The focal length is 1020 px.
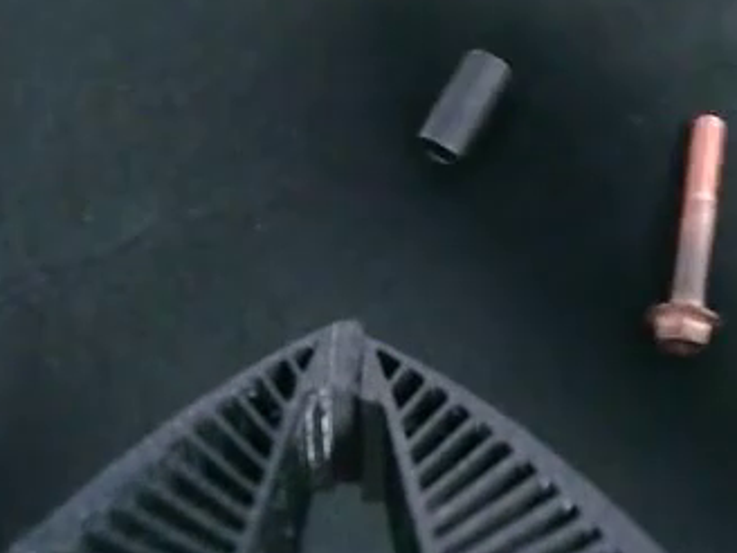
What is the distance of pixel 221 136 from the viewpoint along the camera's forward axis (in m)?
0.335

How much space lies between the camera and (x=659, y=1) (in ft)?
1.066

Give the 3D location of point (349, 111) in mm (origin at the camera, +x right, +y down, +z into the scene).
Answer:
(-6, -54, 330)

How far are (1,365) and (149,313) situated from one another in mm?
47

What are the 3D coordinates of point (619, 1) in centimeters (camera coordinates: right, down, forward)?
(8.2, -9.0, 32.7)

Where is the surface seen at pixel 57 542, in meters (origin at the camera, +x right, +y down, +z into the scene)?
(-0.027, 0.023, 0.092)

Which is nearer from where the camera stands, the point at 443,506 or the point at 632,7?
the point at 443,506

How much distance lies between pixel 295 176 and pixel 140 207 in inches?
2.00

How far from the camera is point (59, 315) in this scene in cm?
32.2

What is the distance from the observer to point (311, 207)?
1.053ft

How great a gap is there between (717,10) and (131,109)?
0.195 m

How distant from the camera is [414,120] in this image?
325 millimetres

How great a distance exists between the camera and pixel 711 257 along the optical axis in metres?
0.294

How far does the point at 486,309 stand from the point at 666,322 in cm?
5.2

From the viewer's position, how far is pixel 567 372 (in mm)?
290

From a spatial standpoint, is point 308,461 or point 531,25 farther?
point 531,25

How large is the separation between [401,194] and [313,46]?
64 millimetres

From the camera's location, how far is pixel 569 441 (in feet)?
0.930

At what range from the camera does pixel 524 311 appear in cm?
29.8
